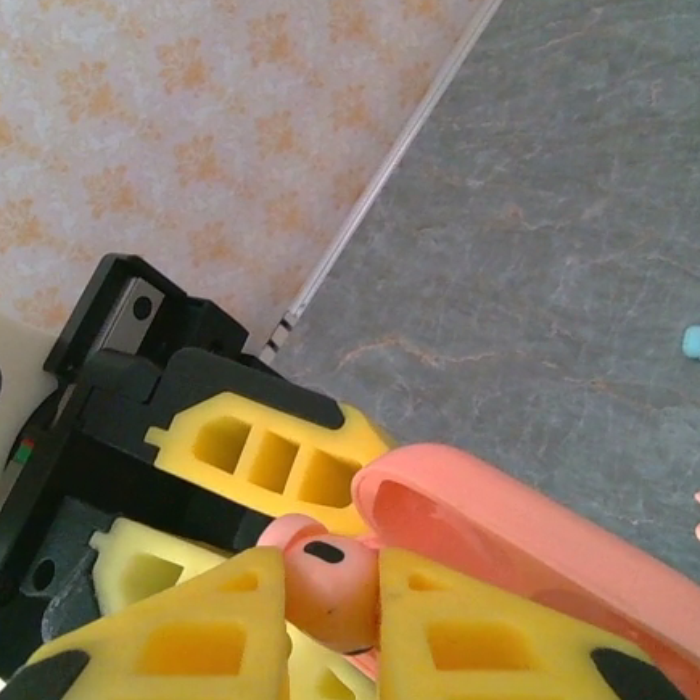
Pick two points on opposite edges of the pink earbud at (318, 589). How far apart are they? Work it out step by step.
Physical size: about 1.4 cm
Opposite edges: (299, 628), (345, 536)
Apparent size = sqrt((345 - 299)^2 + (628 - 536)^2) = 103 px
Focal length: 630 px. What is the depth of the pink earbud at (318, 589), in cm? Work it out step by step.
Depth = focal length * physical size / apparent size = 630 * 1.4 / 103 = 8.6 cm
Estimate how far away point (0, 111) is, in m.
0.546
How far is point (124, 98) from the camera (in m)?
0.593
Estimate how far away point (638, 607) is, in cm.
7.9
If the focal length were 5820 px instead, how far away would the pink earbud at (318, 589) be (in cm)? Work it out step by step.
Depth = focal length * physical size / apparent size = 5820 * 1.4 / 103 = 79.1 cm
